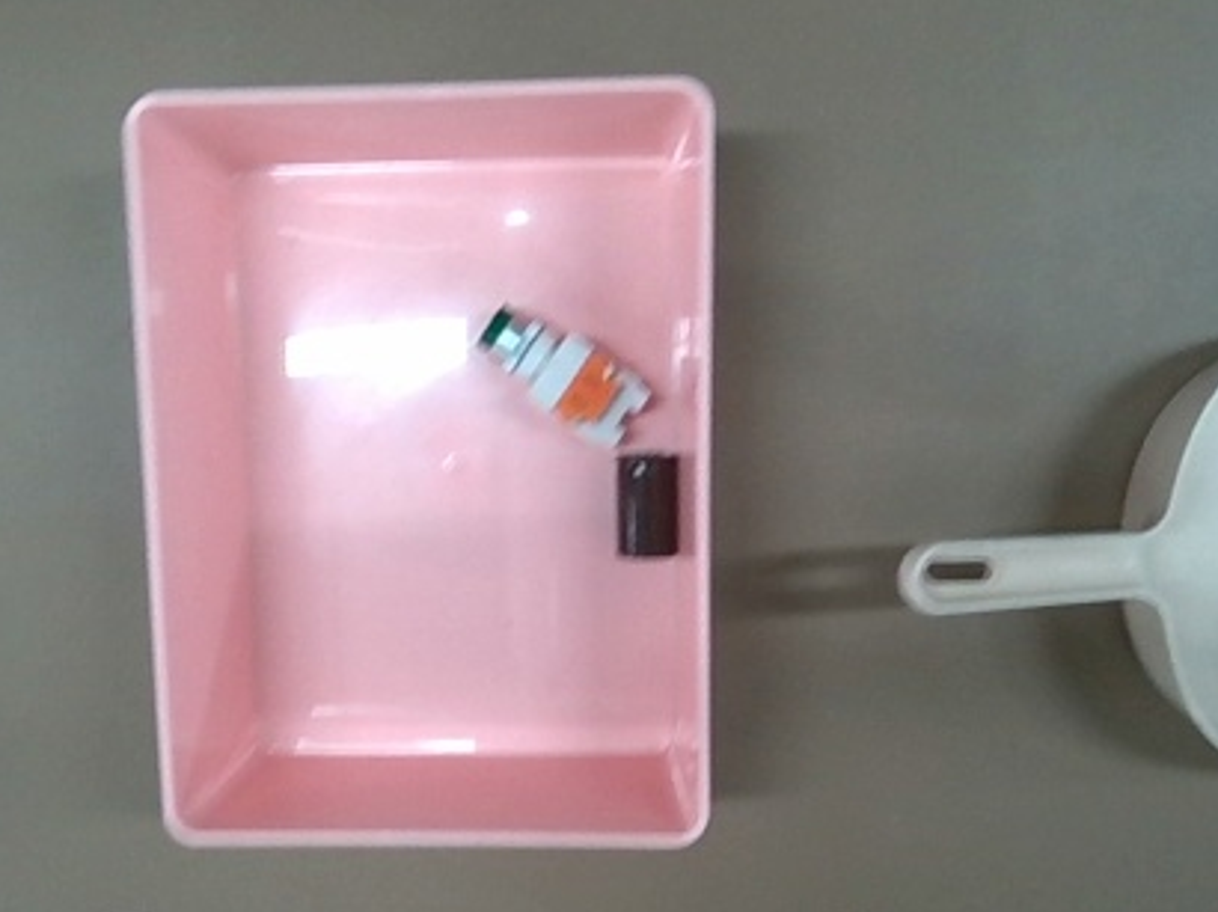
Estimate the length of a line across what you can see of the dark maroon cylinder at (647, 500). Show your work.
True size: about 4.9 cm
Edges: (647, 456), (647, 557)
Size in pixels = 557 - 456 = 101 px
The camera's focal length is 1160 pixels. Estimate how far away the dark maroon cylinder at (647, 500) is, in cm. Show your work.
Depth = focal length * true size / size in pixels = 1160 * 4.9 / 101 = 56.3 cm
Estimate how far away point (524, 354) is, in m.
0.561
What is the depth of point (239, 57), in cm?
56.2
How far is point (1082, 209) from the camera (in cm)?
56.1
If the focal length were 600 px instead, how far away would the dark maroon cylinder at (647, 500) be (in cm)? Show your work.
Depth = focal length * true size / size in pixels = 600 * 4.9 / 101 = 29.1 cm
